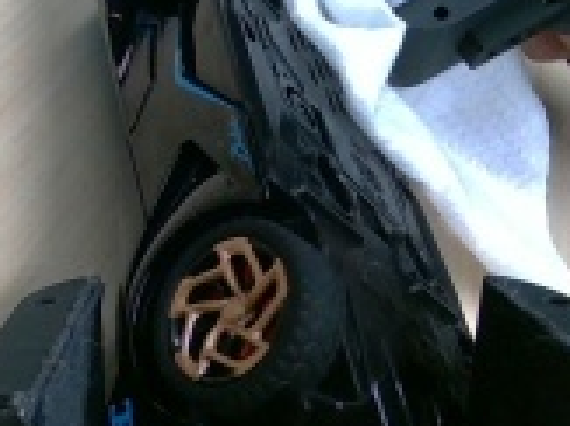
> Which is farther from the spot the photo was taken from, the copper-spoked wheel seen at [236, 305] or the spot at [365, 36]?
the spot at [365, 36]
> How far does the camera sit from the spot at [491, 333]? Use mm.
~90 millimetres
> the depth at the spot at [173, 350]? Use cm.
~8.3 centimetres
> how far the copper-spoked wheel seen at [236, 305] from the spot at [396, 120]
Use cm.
~6.2 centimetres
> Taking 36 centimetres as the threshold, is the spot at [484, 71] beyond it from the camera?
no
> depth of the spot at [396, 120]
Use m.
~0.134 metres
